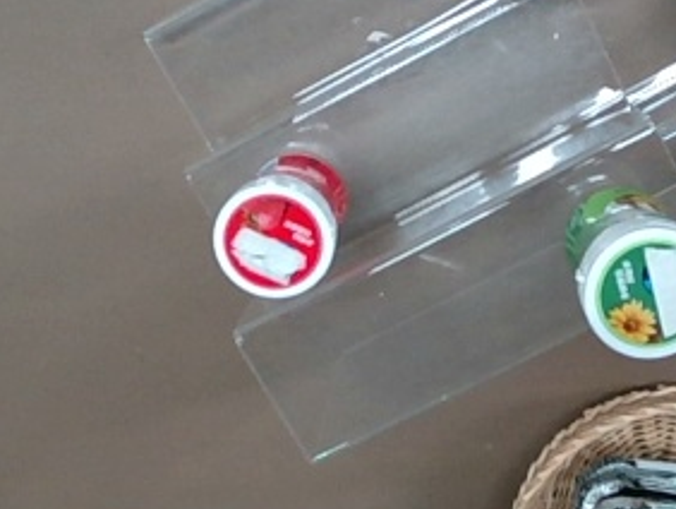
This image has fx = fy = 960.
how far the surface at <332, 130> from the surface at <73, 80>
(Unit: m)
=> ~0.158 m
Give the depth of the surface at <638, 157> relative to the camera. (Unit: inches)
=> ~17.6 in
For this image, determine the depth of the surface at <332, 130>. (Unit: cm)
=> ~57.9 cm
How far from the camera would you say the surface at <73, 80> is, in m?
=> ~0.594 m
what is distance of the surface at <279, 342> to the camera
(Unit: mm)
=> ~546 mm
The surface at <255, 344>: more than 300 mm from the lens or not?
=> Yes
